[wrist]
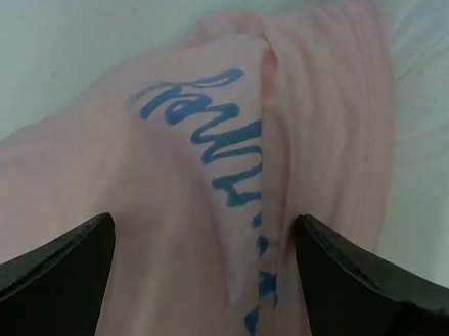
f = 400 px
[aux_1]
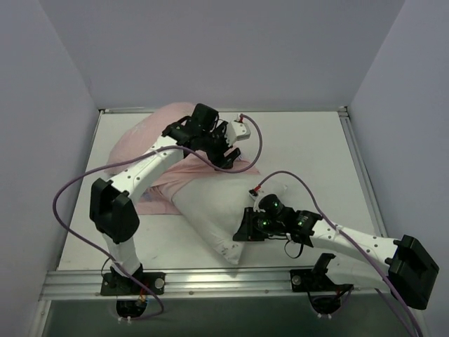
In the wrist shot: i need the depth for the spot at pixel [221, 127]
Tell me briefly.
It's roughly 16.7 centimeters from the lens.
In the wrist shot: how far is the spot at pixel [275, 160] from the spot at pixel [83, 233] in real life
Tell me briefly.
They're about 8.2 centimeters apart.
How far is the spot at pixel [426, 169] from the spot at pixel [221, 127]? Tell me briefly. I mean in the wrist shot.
About 19.9 centimeters.
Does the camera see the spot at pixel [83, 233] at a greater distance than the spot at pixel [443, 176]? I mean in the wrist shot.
no
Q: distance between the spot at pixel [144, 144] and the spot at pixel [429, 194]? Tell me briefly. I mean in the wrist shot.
Close to 22.4 centimeters.
